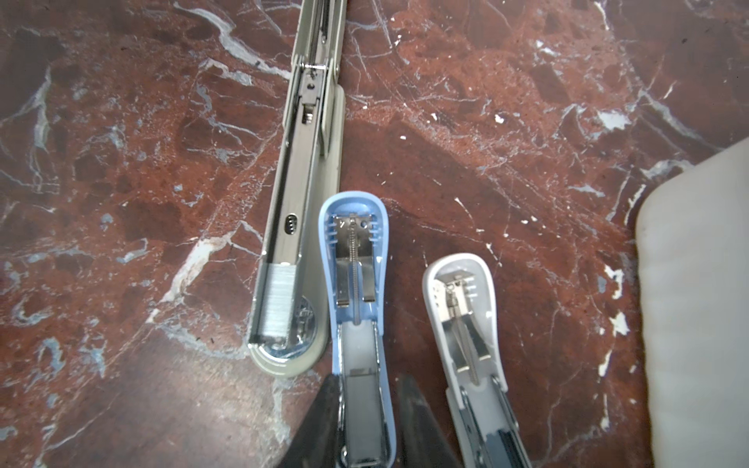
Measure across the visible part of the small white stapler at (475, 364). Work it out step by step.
Actual span ~ 2.5 cm
Endpoints: (444, 371), (501, 359)
Span in pixels = sqrt((501 - 444)**2 + (371 - 359)**2) = 58 px
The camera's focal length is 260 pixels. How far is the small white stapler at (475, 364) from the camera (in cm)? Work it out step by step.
Distance = focal length * actual span / span in pixels = 260 * 2.5 / 58 = 11.2 cm
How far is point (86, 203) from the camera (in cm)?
14.2
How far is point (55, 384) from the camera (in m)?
0.119
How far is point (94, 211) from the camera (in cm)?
14.1
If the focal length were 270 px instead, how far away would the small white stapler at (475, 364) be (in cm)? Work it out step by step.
Distance = focal length * actual span / span in pixels = 270 * 2.5 / 58 = 11.6 cm
